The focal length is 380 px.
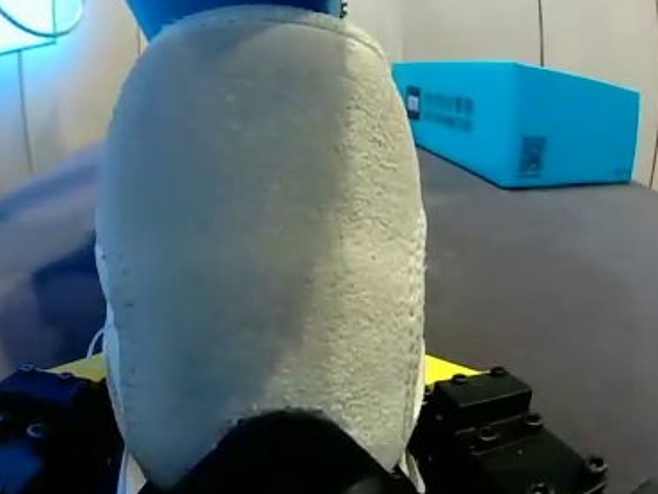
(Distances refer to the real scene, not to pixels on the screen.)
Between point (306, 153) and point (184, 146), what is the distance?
0.023 m

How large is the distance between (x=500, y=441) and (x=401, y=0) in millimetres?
1950

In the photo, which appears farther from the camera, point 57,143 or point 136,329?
point 57,143

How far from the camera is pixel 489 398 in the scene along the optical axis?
7.5cm

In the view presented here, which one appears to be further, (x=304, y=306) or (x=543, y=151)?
(x=543, y=151)

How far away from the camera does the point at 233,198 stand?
6.3cm

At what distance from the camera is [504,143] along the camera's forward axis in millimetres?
380

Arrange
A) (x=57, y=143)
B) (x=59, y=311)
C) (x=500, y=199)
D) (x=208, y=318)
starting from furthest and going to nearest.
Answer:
(x=57, y=143) > (x=500, y=199) > (x=59, y=311) > (x=208, y=318)

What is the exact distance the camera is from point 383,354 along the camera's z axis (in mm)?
72

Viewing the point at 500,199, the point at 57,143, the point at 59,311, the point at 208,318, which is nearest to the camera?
the point at 208,318

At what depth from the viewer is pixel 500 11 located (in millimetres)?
1495

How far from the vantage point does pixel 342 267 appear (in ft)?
0.223

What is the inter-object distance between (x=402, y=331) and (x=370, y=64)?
56 millimetres

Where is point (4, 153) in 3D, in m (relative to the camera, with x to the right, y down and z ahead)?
(-1.673, -0.463, 1.360)

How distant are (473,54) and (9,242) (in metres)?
1.967

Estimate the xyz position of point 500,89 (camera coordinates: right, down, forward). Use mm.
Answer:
(200, -169, 364)

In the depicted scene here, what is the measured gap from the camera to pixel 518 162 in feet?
1.244

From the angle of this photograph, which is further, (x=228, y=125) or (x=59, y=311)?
(x=59, y=311)

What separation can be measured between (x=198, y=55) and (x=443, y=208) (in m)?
0.303

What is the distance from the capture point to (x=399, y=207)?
0.075m

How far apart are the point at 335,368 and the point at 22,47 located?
2081mm

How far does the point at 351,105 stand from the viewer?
2.73 inches

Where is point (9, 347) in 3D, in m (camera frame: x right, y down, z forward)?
(-0.160, 0.058, 0.136)
